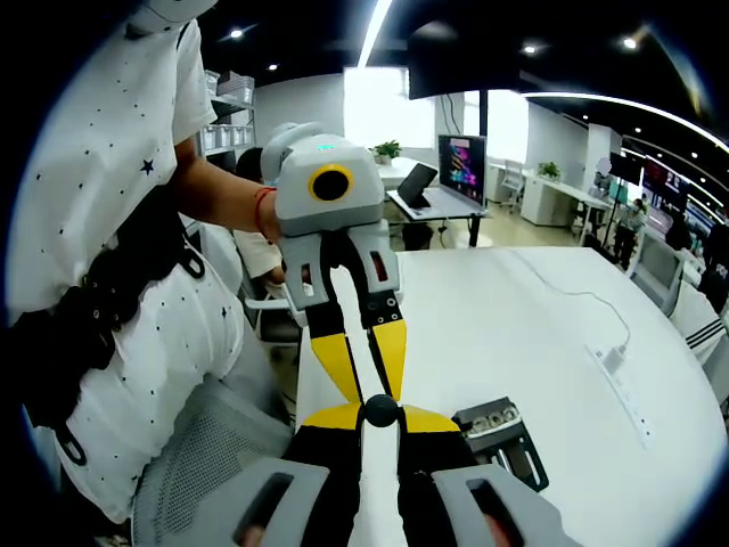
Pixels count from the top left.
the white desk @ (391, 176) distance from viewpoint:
193.3 cm
